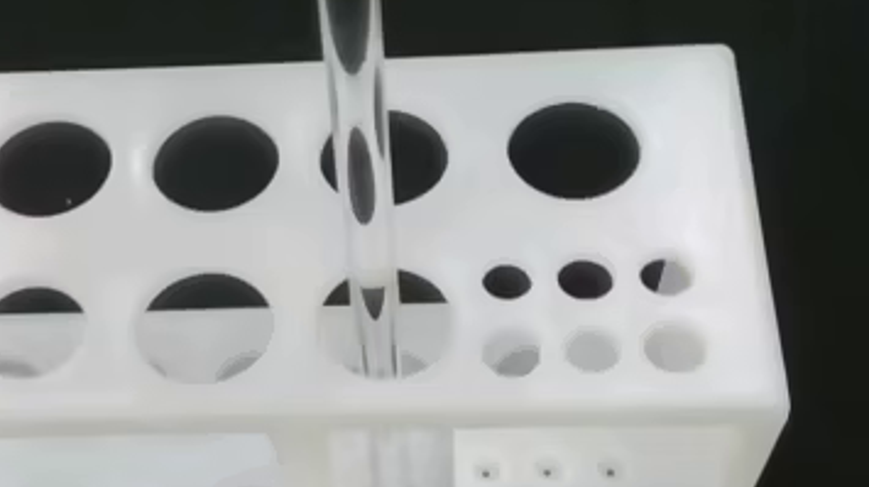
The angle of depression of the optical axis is 55 degrees.
